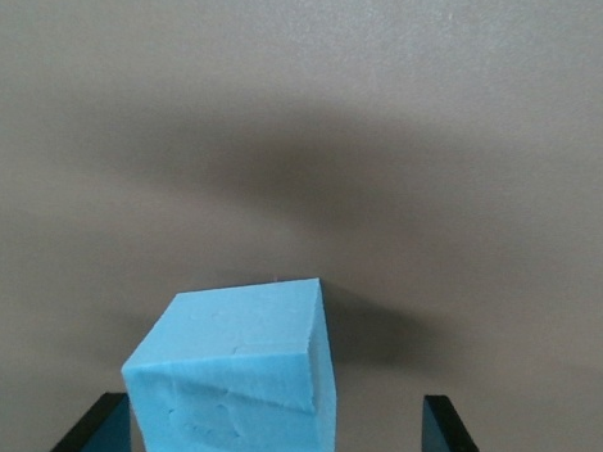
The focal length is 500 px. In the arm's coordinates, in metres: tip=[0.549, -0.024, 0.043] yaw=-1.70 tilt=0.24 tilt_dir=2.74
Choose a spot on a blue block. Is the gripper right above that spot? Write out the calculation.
Blue block: at (230, 378)
Spot straight below the gripper: (278, 404)
Offset right in the picture ≈ -0.012 m
Offset up in the picture ≈ 0.019 m
Picture right, in the arm's axes = (cos(yaw), sin(yaw)) = (cos(-1.70), sin(-1.70)) = (-0.129, -0.992)
Picture up, in the arm's axes = (-sin(yaw), cos(yaw)) = (0.992, -0.129)
Move = offset right × picture right + offset up × picture up = -0.012 × (-0.129, -0.992) + 0.019 × (0.992, -0.129) = (0.020, 0.009) m
Target = tip + move = (0.549, -0.024) + (0.020, 0.009) = (0.569, -0.015) m
Length of the move = √(0.020² + 0.009²) = 0.022 m
Lined up (within 0.02 m)? 0.022 ≥ 0.02, so no
